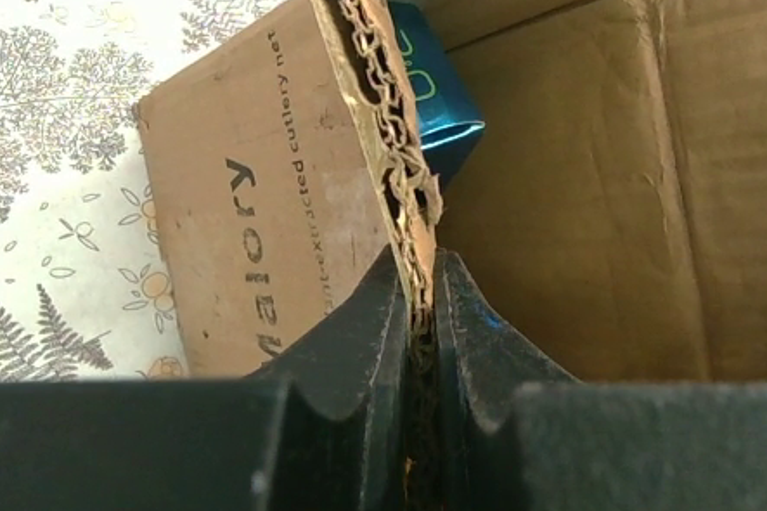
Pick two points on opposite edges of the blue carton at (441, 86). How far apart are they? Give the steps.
True span: about 4.7 cm
Endpoints: (425, 17), (460, 165)
Span in the image = sqrt((460 - 425)^2 + (165 - 17)^2) = 152 px
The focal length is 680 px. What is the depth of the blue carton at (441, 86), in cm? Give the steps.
Depth = focal length * true span / span in the image = 680 * 4.7 / 152 = 21.0 cm
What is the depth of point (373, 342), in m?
0.092
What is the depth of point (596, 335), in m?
0.258
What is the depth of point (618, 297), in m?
0.247
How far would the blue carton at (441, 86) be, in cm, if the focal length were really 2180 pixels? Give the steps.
Depth = focal length * true span / span in the image = 2180 * 4.7 / 152 = 67.4 cm
